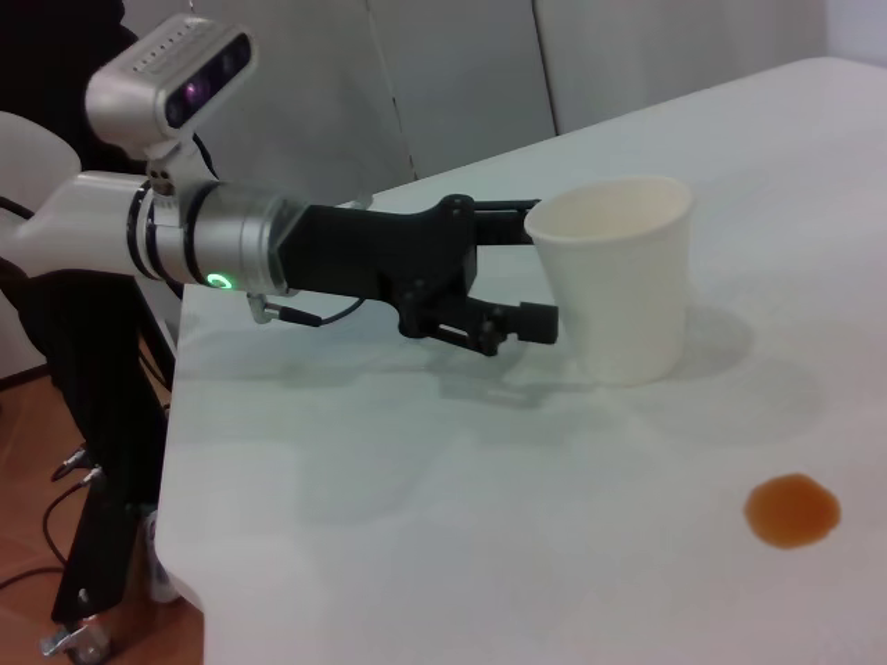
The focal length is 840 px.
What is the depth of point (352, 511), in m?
0.36
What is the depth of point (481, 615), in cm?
30.0
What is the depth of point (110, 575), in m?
1.39
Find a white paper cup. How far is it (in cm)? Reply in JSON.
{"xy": [617, 277], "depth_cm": 36.3}
